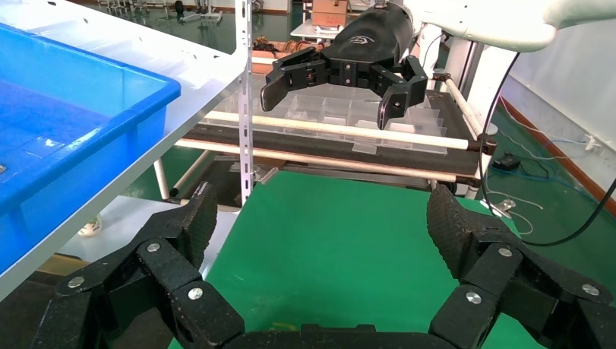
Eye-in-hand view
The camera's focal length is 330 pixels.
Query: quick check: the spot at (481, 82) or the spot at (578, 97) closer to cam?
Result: spot at (481, 82)
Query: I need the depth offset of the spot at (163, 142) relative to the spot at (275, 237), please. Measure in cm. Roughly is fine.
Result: -30
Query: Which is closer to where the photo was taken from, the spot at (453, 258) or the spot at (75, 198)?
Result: spot at (453, 258)
